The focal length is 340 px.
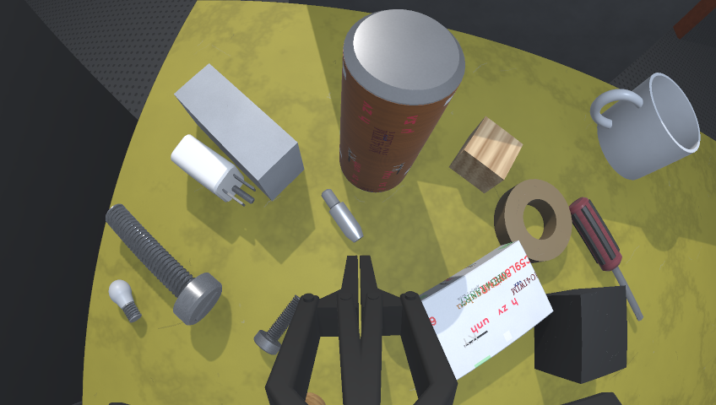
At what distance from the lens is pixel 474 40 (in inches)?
11.81

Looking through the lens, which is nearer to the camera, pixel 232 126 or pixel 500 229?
pixel 232 126

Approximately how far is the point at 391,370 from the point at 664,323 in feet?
0.970

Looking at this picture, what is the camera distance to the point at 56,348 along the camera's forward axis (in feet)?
1.444

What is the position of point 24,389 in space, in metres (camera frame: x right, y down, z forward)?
(-0.587, 0.330, 0.334)

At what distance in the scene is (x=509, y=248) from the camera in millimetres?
218

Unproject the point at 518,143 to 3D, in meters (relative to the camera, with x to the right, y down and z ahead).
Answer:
(0.119, -0.044, 0.234)

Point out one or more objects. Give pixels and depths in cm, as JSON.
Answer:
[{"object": "block", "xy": [241, 131], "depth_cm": 20.8}, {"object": "box", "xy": [485, 307], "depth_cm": 20.8}, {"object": "plug", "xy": [343, 216], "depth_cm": 23.6}, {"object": "can", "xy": [393, 94], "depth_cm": 12.7}, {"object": "bolt", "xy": [277, 330], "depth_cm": 21.4}]

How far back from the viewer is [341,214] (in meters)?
0.236

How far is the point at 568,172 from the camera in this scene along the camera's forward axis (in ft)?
0.889

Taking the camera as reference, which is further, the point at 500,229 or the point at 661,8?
the point at 661,8

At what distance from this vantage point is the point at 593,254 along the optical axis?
0.802ft

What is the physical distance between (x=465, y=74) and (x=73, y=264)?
72.5 cm

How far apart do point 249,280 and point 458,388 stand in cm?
17.3

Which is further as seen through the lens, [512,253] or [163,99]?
[163,99]

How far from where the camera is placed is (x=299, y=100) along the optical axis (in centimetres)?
27.0

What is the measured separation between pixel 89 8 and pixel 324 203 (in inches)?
88.08

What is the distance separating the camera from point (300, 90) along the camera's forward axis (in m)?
0.273
